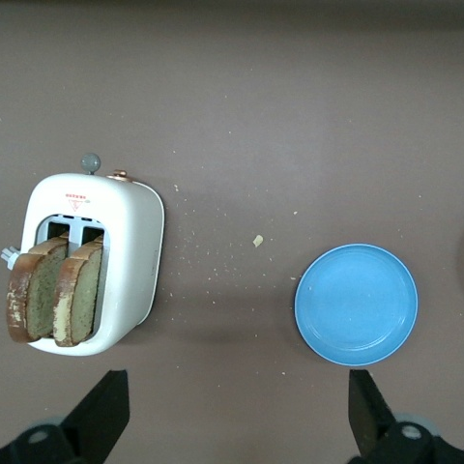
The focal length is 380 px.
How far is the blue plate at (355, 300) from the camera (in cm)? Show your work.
True span ≈ 19.7 cm
Edge pixels: (295, 304), (417, 304)
Apparent span = 417 − 295 = 122 px
Distance from the camera = focal length × true span / apparent span = 380 × 19.7 / 122 = 61.4 cm
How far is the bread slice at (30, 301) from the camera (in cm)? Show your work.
True span ≈ 10.9 cm
Edge pixels: (23, 343), (42, 242)
Apparent span = √((42 − 23)² + (343 − 242)²) = 103 px
Distance from the camera = focal length × true span / apparent span = 380 × 10.9 / 103 = 40.2 cm
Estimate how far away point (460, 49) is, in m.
0.594
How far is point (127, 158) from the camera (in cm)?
59.3
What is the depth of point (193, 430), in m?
0.626
